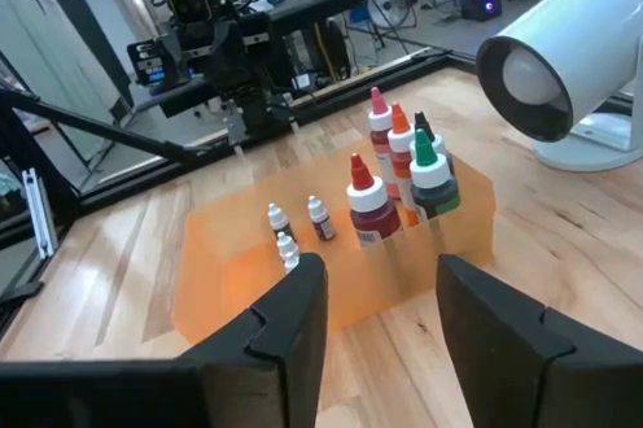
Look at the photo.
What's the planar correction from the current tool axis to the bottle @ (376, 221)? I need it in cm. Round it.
Right 1cm, down 6cm.

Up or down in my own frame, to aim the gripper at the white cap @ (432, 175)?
Down.

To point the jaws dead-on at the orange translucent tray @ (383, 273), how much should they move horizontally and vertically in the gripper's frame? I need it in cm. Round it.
Right 2cm, down 10cm.

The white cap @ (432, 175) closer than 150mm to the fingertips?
No.

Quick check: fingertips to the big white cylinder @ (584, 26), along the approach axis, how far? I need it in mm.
257mm.

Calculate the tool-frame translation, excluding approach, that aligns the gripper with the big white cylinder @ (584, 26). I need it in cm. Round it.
Right 18cm, up 7cm.

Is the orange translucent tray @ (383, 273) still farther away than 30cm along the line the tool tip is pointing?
No.

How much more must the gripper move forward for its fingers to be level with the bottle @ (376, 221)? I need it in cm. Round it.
18cm.

